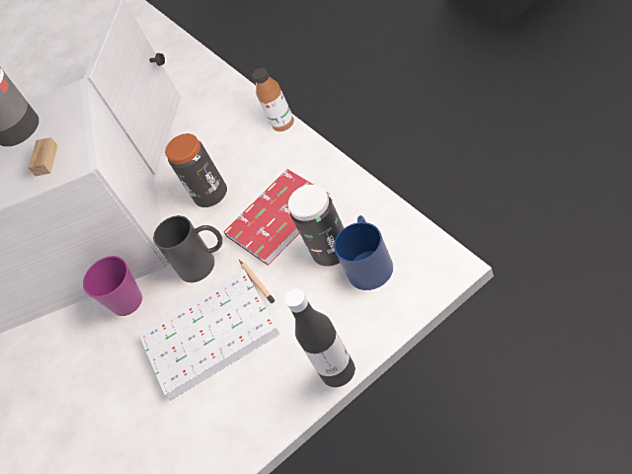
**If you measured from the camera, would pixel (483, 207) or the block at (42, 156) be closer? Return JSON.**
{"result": "block at (42, 156)"}

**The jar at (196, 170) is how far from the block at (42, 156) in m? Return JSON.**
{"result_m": 0.29}

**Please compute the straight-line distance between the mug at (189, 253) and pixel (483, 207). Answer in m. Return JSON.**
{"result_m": 1.37}

